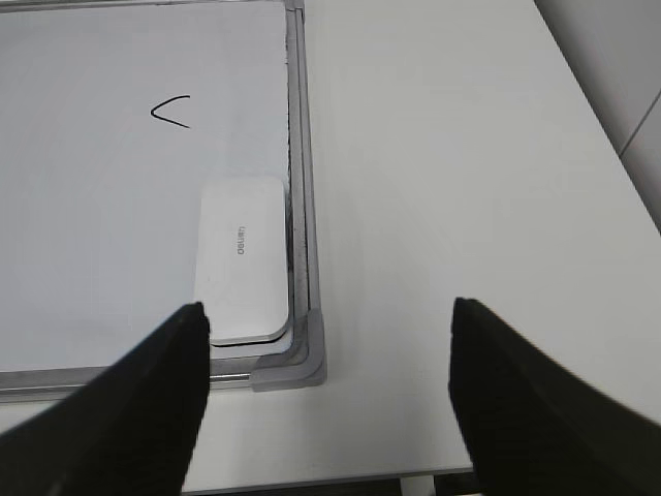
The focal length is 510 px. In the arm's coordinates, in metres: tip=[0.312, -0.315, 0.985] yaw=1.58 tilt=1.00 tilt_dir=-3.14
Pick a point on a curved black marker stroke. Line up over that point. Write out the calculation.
Curved black marker stroke: pixel (170, 100)
Going straight down, the gripper lands at: (323, 470)
Error right in the picture ≈ -0.139 m
Error up in the picture ≈ 0.322 m
Picture right, in the arm's axes = (cos(yaw), sin(yaw)) = (cos(1.58), sin(1.58)) = (-0.009, 1.000)
Picture up, in the arm's axes = (-sin(yaw), cos(yaw)) = (-1.000, -0.009)
Move = error right * picture right + error up * picture up = -0.139 * (-0.009, 1.000) + 0.322 * (-1.000, -0.009) = (-0.321, -0.142) m
Target = tip + move = (0.312, -0.315) + (-0.321, -0.142) = (-0.009, -0.457) m
Distance to move = sqrt((-0.321)^2 + (-0.142)^2) = 0.351 m
Lined up before the move (within 0.02 m)? 0.351 >= 0.02, so no
